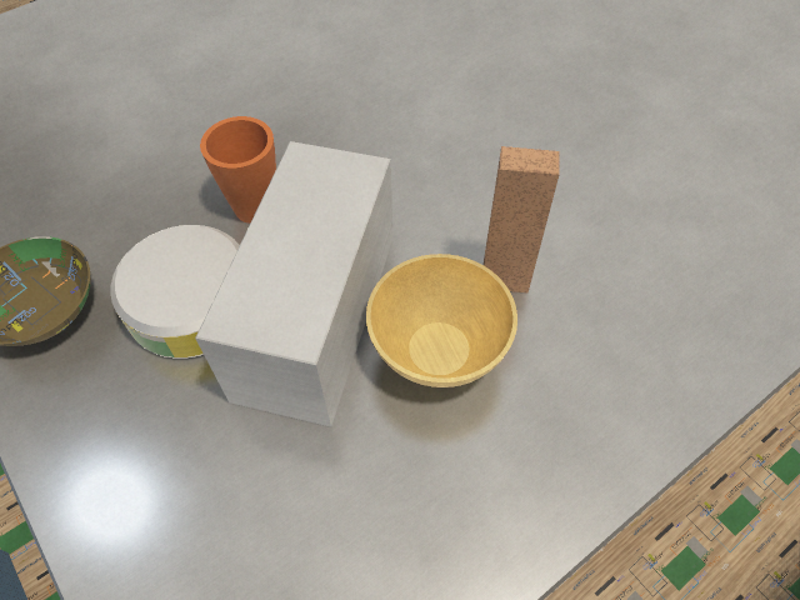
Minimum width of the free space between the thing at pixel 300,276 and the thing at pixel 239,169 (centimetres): 1.7
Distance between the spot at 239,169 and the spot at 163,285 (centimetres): 8.7
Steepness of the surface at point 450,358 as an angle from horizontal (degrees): 0
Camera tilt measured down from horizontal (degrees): 57
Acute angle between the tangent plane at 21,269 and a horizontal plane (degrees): 52
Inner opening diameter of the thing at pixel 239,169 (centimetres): 4.0
